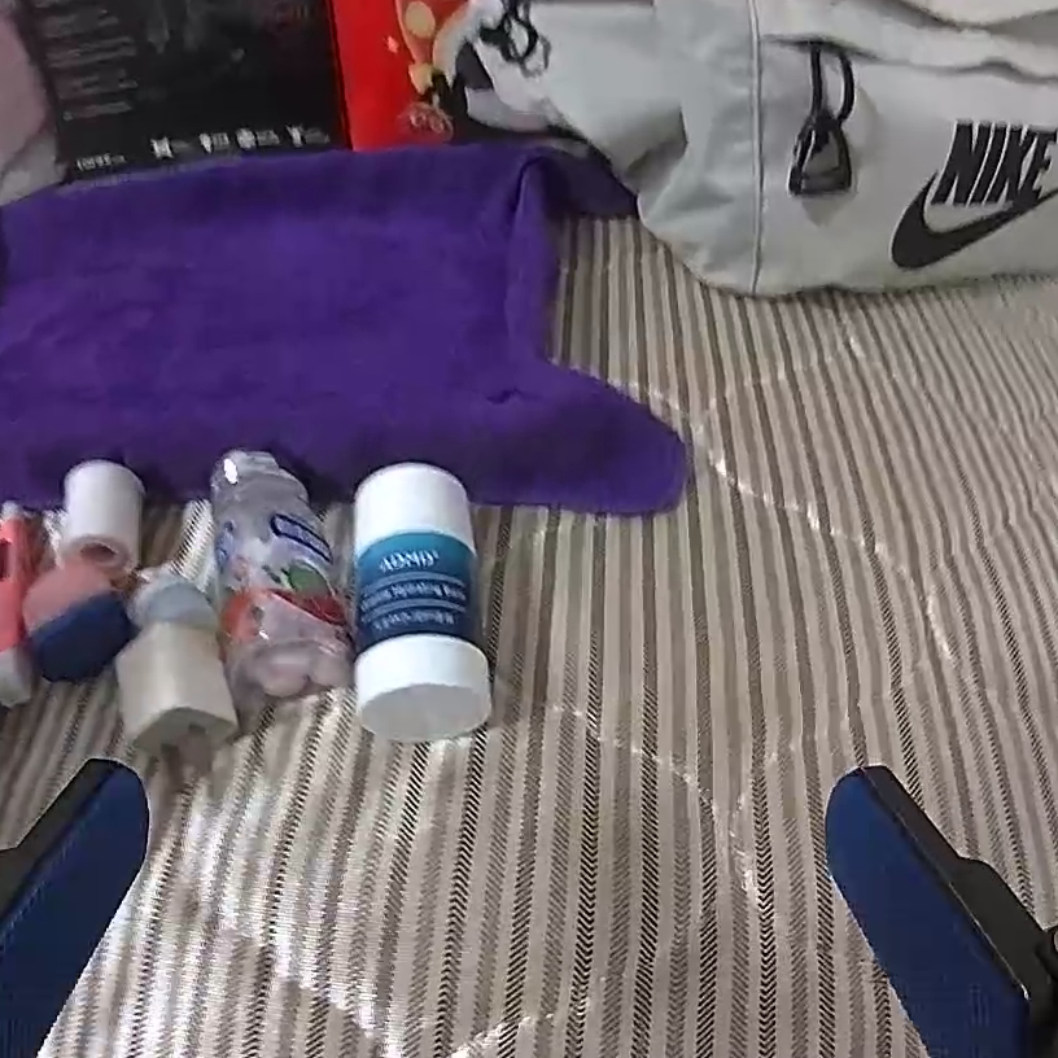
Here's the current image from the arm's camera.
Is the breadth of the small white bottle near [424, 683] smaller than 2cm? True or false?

false

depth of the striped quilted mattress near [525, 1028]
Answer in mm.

Somewhere near 165mm.

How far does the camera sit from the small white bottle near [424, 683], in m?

That's 0.192m.

